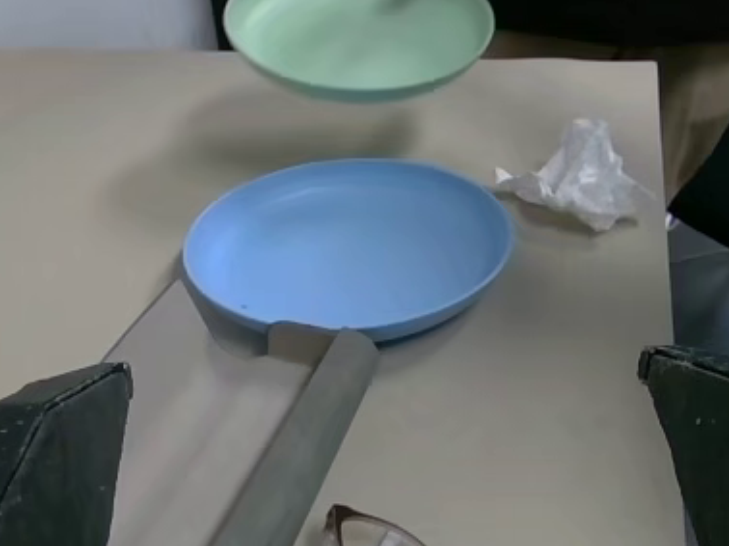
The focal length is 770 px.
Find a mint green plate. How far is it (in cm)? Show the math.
Pixel: (330, 24)
Opposite edges: (226, 27), (492, 27)
Size in pixels = 492 - 226 = 266 px
Actual size ≈ 18.2 cm
Depth = focal length * actual size / size in pixels = 770 * 18.2 / 266 = 52.7 cm
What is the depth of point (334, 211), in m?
0.474
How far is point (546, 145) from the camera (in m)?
0.532
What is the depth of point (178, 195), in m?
0.519
